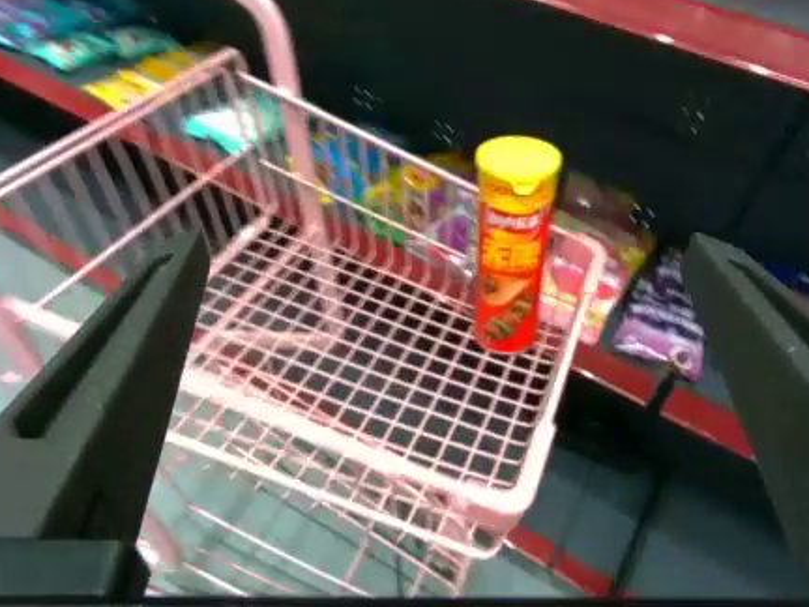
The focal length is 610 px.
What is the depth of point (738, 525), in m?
1.06
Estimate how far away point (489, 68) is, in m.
0.95
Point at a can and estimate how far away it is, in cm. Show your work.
Location: (517, 240)
Opposite edges: (478, 244), (549, 244)
Apparent span = 549 − 478 = 71 px
Physical span ≈ 6.2 cm
Distance from the camera = focal length × physical span / apparent span = 610 × 6.2 / 71 = 53.3 cm
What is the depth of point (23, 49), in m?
1.11
